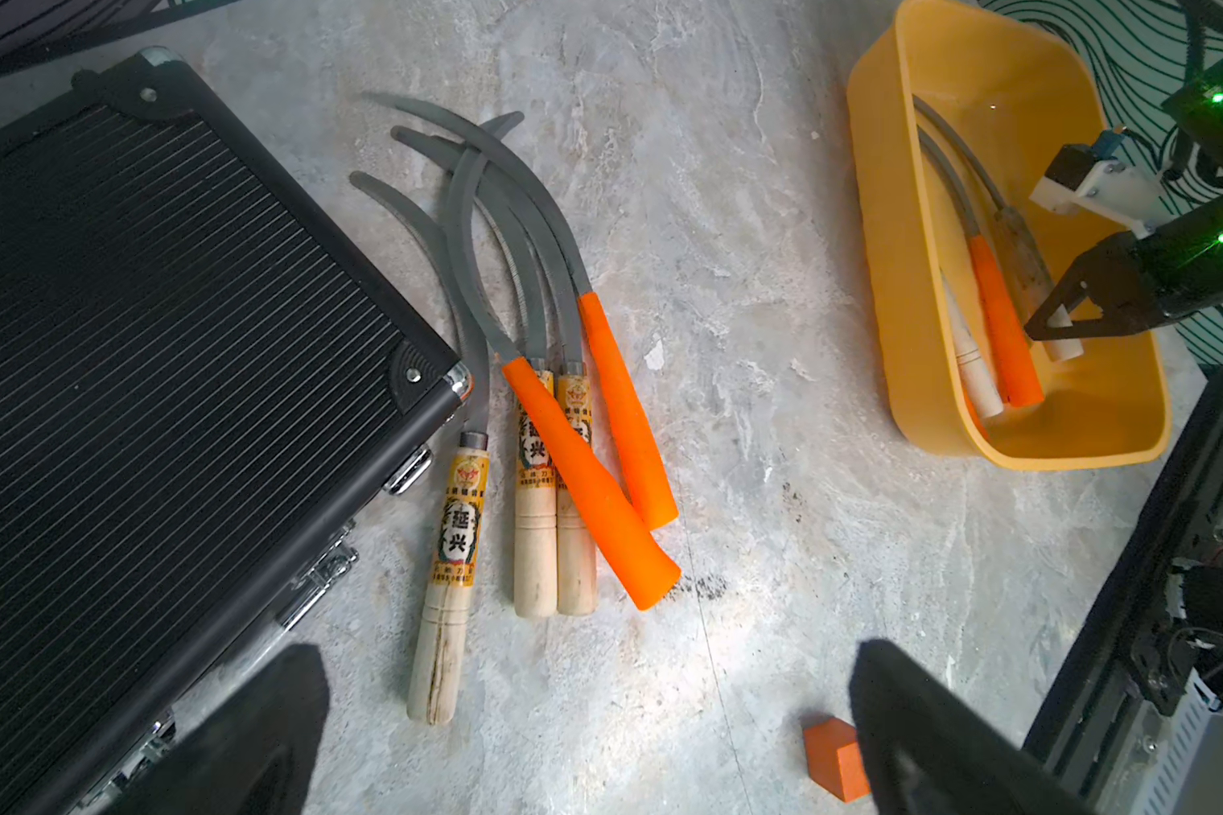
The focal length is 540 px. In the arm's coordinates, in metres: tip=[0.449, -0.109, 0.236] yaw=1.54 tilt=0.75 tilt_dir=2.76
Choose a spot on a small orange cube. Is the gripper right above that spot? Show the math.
Small orange cube: pixel (835, 767)
Going straight down, the gripper lands at: (467, 543)
Gap right in the image: about 0.228 m
Gap up in the image: about -0.131 m
Image right, in the arm's axes = (cos(yaw), sin(yaw)) = (cos(1.54), sin(1.54)) = (0.031, 1.000)
Image up, in the arm's axes = (-sin(yaw), cos(yaw)) = (-1.000, 0.031)
Move = gap right * image right + gap up * image up = 0.228 * (0.031, 1.000) + (-0.131) * (-1.000, 0.031) = (0.138, 0.224) m
Target = tip + move = (0.449, -0.109) + (0.138, 0.224) = (0.587, 0.115) m
Length of the move = sqrt(0.138^2 + 0.224^2) = 0.263 m
Lined up (within 0.02 m)? 0.263 >= 0.02, so no
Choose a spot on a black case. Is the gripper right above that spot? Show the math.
Black case: pixel (133, 378)
Going straight down, the gripper lands at: (467, 543)
Gap right in the image: about -0.140 m
Gap up in the image: about 0.068 m
Image right, in the arm's axes = (cos(yaw), sin(yaw)) = (cos(1.54), sin(1.54)) = (0.031, 1.000)
Image up, in the arm's axes = (-sin(yaw), cos(yaw)) = (-1.000, 0.031)
Move = gap right * image right + gap up * image up = -0.140 * (0.031, 1.000) + 0.068 * (-1.000, 0.031) = (-0.072, -0.138) m
Target = tip + move = (0.449, -0.109) + (-0.072, -0.138) = (0.377, -0.247) m
Length of the move = sqrt((-0.072)^2 + (-0.138)^2) = 0.156 m
Lined up (within 0.02 m)? 0.156 >= 0.02, so no
